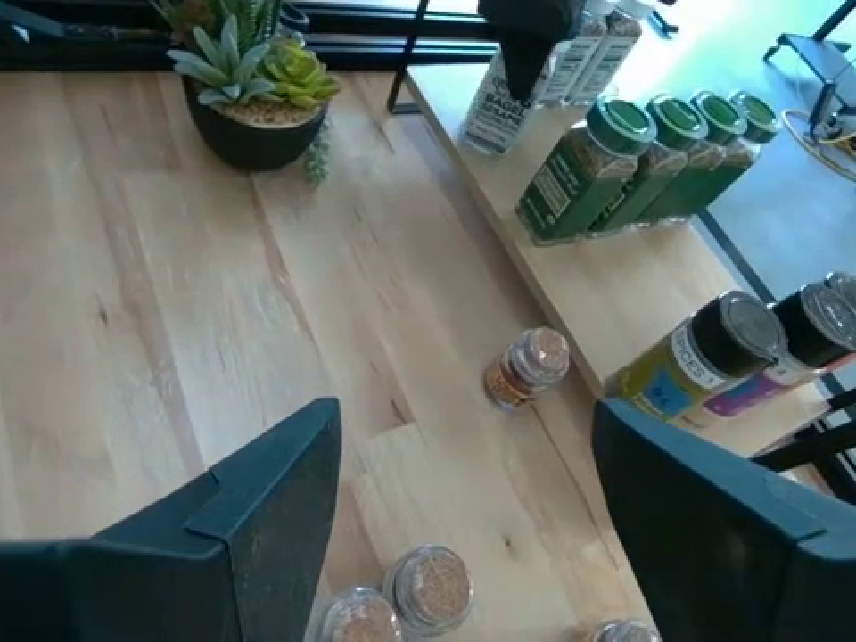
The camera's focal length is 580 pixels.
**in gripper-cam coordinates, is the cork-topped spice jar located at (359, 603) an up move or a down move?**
Down, as the camera sees it.

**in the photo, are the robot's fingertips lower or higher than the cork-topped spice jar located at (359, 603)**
The robot's fingertips are higher in the photo.

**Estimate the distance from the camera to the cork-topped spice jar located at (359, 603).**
I'd estimate 0.253 m.

